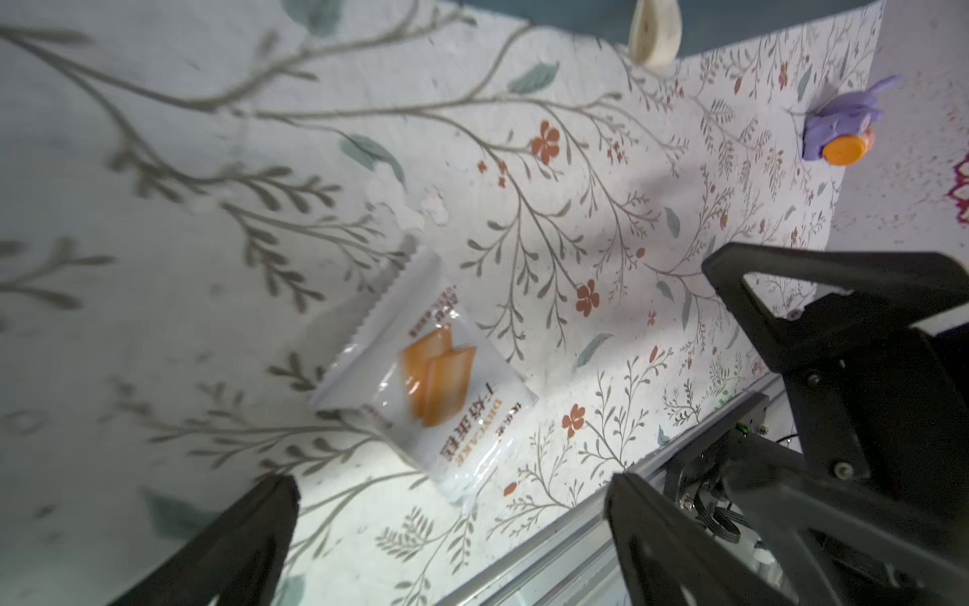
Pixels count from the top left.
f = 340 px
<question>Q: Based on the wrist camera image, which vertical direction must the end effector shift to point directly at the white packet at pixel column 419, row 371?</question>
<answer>up</answer>
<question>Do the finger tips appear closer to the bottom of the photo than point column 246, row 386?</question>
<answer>yes</answer>
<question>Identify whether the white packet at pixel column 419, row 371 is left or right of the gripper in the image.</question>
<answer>left</answer>
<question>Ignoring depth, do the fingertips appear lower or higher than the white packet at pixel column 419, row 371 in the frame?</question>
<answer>lower</answer>
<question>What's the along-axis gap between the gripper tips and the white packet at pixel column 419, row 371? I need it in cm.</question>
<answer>3.2 cm</answer>
